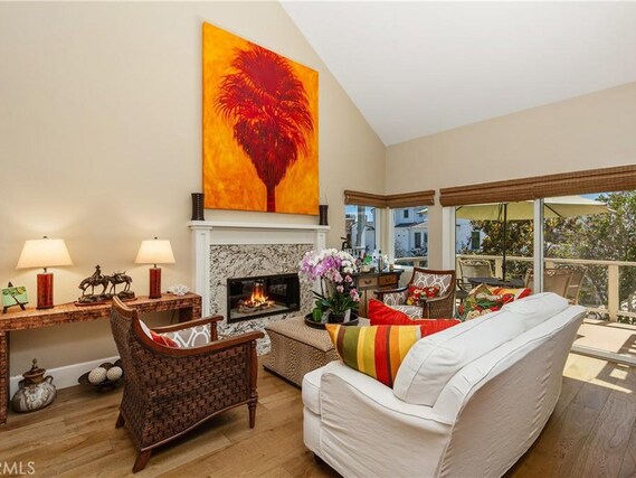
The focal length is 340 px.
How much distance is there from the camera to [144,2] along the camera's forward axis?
133 inches

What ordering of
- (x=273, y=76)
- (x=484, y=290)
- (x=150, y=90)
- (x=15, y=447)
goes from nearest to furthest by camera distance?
(x=15, y=447) < (x=484, y=290) < (x=150, y=90) < (x=273, y=76)

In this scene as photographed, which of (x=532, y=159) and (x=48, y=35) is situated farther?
(x=532, y=159)

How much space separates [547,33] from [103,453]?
5.02m

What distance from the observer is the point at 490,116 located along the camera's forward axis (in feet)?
14.3

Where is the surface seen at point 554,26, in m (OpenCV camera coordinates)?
(2.29, -2.05, 3.18)

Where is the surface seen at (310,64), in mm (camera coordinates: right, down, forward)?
(-102, -2420, 4691)

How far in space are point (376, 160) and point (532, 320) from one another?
159 inches

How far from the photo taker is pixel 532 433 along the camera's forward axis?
196 centimetres

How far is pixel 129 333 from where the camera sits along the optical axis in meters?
1.84

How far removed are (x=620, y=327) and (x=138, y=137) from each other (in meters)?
5.44

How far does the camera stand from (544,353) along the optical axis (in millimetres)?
1780

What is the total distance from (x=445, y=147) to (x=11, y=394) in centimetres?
544

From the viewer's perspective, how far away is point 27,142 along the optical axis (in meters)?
2.86

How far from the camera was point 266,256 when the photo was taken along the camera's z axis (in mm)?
4209

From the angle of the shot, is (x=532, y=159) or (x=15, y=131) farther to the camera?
(x=532, y=159)

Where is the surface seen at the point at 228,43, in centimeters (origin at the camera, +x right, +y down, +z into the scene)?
(-101, -222, 387)

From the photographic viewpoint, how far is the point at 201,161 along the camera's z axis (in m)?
3.73

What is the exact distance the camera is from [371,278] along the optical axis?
4.74 meters

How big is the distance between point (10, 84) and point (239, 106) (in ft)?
6.46

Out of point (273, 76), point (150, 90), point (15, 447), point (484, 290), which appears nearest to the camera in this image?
point (15, 447)

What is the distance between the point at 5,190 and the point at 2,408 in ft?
5.33

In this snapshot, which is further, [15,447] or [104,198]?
[104,198]
